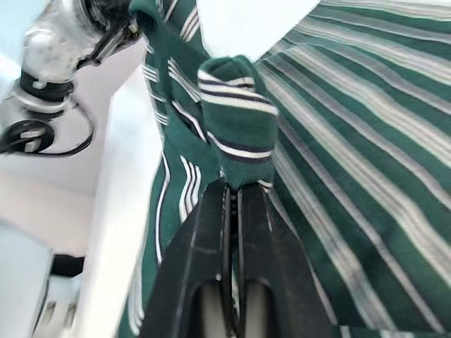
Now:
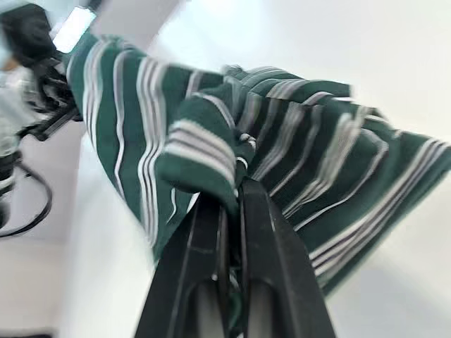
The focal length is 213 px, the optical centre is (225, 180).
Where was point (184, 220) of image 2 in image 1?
on the gripper
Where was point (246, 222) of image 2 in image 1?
on the gripper
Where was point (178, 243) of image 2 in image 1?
on the gripper
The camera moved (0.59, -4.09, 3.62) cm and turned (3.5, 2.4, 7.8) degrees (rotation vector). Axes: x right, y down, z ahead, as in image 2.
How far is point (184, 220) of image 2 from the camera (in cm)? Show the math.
Same point in image 1: it moves with the camera, so can't triangulate
Depth by eye ≈ 6.3 cm
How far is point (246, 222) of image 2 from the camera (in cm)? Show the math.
Same point in image 1: it moves with the camera, so can't triangulate
Depth by eye ≈ 6.2 cm
